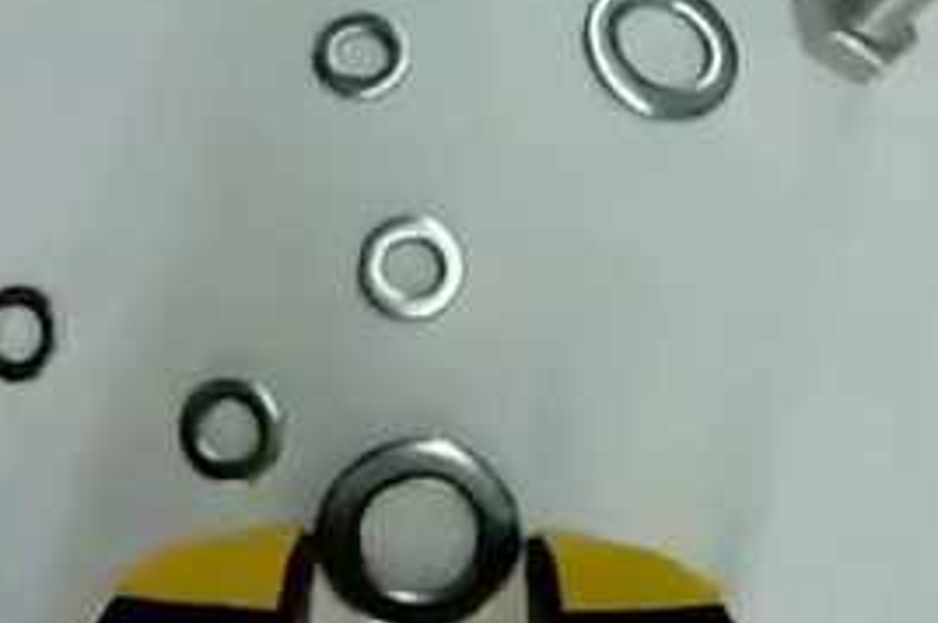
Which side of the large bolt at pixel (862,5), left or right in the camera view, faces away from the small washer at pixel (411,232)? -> Right
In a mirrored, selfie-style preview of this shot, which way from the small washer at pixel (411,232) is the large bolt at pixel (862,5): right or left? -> Left
